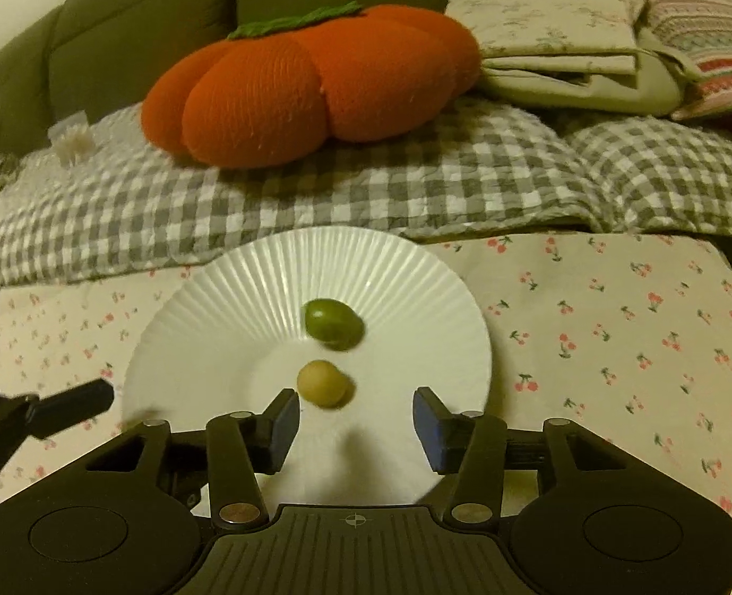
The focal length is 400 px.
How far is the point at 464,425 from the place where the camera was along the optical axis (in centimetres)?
9.5

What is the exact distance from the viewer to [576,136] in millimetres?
404

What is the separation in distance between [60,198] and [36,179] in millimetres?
363

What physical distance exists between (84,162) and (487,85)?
57.0 cm

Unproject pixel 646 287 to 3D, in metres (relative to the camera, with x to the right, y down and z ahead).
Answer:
(0.209, -0.008, 0.242)

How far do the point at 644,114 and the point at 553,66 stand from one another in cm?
12.4

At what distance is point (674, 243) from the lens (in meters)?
0.254

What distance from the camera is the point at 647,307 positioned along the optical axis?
0.764ft

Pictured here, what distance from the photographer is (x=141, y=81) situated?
2.242 ft

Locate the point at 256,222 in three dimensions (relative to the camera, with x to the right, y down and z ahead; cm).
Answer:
(-9.1, -6.3, 31.9)

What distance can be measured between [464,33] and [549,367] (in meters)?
0.322

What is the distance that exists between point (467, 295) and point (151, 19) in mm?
901

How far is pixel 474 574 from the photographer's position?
0.141 feet

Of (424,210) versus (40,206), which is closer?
(424,210)

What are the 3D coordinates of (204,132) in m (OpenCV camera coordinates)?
(-0.130, -0.133, 0.281)

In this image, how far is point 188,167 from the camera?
352 millimetres

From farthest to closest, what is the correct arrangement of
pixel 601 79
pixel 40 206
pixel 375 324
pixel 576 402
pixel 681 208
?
pixel 40 206, pixel 601 79, pixel 681 208, pixel 375 324, pixel 576 402

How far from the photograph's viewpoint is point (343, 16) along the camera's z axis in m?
0.320

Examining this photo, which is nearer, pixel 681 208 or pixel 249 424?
pixel 249 424

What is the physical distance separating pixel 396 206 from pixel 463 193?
5.5cm

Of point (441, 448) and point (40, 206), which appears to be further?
point (40, 206)

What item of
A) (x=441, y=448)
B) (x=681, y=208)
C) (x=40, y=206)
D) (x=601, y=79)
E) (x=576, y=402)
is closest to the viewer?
(x=441, y=448)

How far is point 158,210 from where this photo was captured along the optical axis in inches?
13.07
